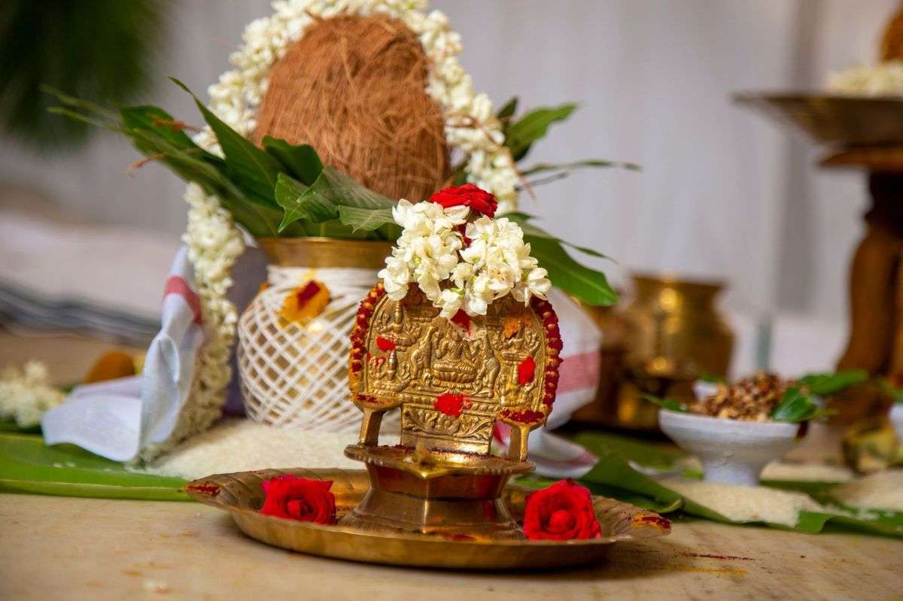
When you look at this picture and think about how far things are from the camera, which would you say is nearer, the white bowl on stand at column 728, row 443 or point column 396, row 309?
Point column 396, row 309
Depth-wise, the white cloth with red stripe at column 172, row 374 or point column 530, row 350: which comes first?
Point column 530, row 350
Of the two, the brass plate at column 414, row 547 and point column 79, row 450, which one is farther back?
Point column 79, row 450
How much distance separates the camera from point column 230, row 98? Use millimeters.
1048 mm
Estimate the real-world distance between the brass plate at column 414, row 547 and the white cloth with red stripe at column 172, row 374. Use millimeters.
269 mm
